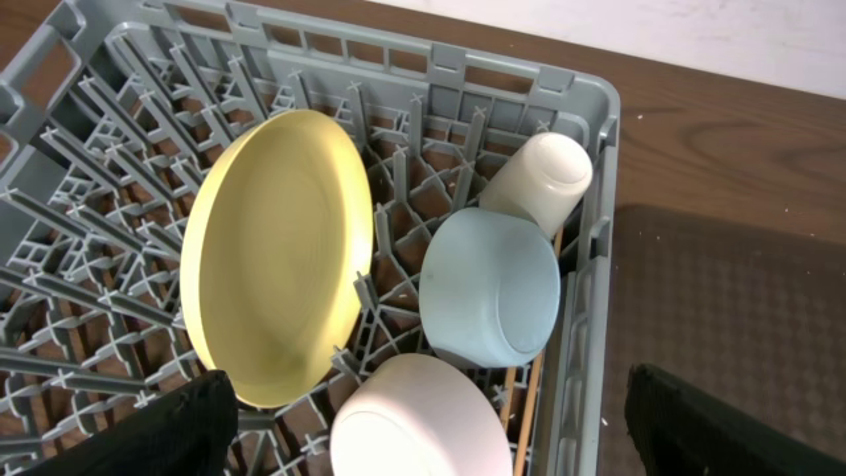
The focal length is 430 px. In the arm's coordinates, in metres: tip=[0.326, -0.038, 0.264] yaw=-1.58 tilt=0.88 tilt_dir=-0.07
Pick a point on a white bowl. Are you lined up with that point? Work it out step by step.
White bowl: pixel (422, 423)
Going straight down, the gripper lands at: (402, 413)
Error right in the image ≈ 0.011 m
Error up in the image ≈ -0.006 m
Image right, in the arm's axes = (cos(yaw), sin(yaw)) = (cos(-1.58), sin(-1.58)) = (-0.009, -1.000)
Image up, in the arm's axes = (-sin(yaw), cos(yaw)) = (1.000, -0.009)
Move = error right * image right + error up * image up = 0.011 * (-0.009, -1.000) + (-0.006) * (1.000, -0.009) = (-0.006, -0.011) m
Goal = tip + move = (0.326, -0.038) + (-0.006, -0.011) = (0.320, -0.049) m
Length of the move = sqrt((-0.006)^2 + (-0.011)^2) = 0.013 m
Lined up (within 0.02 m)? 0.013 < 0.02, so yes
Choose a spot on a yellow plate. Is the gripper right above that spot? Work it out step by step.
Yellow plate: pixel (276, 251)
Going straight down, the gripper lands at: (402, 413)
Error right in the image ≈ -0.085 m
Error up in the image ≈ 0.097 m
Image right, in the arm's axes = (cos(yaw), sin(yaw)) = (cos(-1.58), sin(-1.58)) = (-0.009, -1.000)
Image up, in the arm's axes = (-sin(yaw), cos(yaw)) = (1.000, -0.009)
Move = error right * image right + error up * image up = -0.085 * (-0.009, -1.000) + 0.097 * (1.000, -0.009) = (0.098, 0.084) m
Goal = tip + move = (0.326, -0.038) + (0.098, 0.084) = (0.424, 0.046) m
Length of the move = sqrt(0.098^2 + 0.084^2) = 0.129 m
Lined up (within 0.02 m)? 0.129 >= 0.02, so no
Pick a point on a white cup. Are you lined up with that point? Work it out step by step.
White cup: pixel (545, 179)
Going straight down, the gripper lands at: (402, 413)
Error right in the image ≈ 0.102 m
Error up in the image ≈ 0.162 m
Image right, in the arm's axes = (cos(yaw), sin(yaw)) = (cos(-1.58), sin(-1.58)) = (-0.009, -1.000)
Image up, in the arm's axes = (-sin(yaw), cos(yaw)) = (1.000, -0.009)
Move = error right * image right + error up * image up = 0.102 * (-0.009, -1.000) + 0.162 * (1.000, -0.009) = (0.161, -0.103) m
Goal = tip + move = (0.326, -0.038) + (0.161, -0.103) = (0.487, -0.141) m
Length of the move = sqrt(0.161^2 + (-0.103)^2) = 0.191 m
Lined up (within 0.02 m)? 0.191 >= 0.02, so no
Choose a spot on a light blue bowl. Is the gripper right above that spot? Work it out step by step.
Light blue bowl: pixel (492, 286)
Going straight down, the gripper lands at: (402, 413)
Error right in the image ≈ 0.051 m
Error up in the image ≈ 0.071 m
Image right, in the arm's axes = (cos(yaw), sin(yaw)) = (cos(-1.58), sin(-1.58)) = (-0.009, -1.000)
Image up, in the arm's axes = (-sin(yaw), cos(yaw)) = (1.000, -0.009)
Move = error right * image right + error up * image up = 0.051 * (-0.009, -1.000) + 0.071 * (1.000, -0.009) = (0.071, -0.052) m
Goal = tip + move = (0.326, -0.038) + (0.071, -0.052) = (0.397, -0.090) m
Length of the move = sqrt(0.071^2 + (-0.052)^2) = 0.088 m
Lined up (within 0.02 m)? 0.088 >= 0.02, so no
